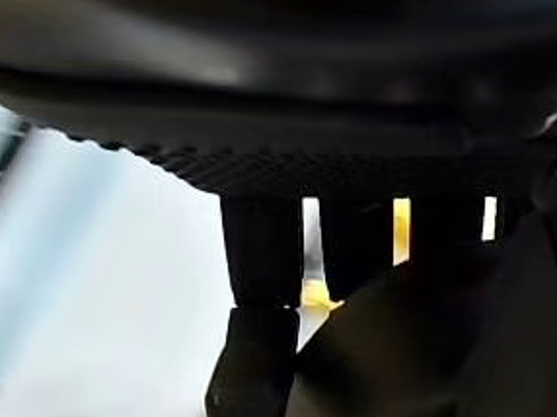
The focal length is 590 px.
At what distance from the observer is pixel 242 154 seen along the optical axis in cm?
7.8

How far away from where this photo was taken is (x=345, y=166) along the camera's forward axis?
7.9 cm

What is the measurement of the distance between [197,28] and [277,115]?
11 mm

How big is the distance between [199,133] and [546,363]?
4.5 centimetres

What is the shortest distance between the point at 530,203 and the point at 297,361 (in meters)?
0.064

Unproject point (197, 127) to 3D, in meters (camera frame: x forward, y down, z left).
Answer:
(0.068, -0.008, 0.008)

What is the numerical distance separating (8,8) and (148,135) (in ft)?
0.055

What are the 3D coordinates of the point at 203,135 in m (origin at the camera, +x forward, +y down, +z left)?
(0.069, -0.008, 0.008)

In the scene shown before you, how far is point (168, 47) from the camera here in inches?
2.38

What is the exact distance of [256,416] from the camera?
0.114 m

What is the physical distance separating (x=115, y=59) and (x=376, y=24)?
0.084 feet

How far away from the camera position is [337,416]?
0.330 ft

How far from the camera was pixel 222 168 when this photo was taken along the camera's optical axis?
0.085 metres

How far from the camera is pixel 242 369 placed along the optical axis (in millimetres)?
120

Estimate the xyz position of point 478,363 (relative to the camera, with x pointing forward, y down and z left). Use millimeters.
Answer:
(71, 20, -25)

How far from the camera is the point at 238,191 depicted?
9.6cm

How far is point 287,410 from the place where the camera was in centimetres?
11.6
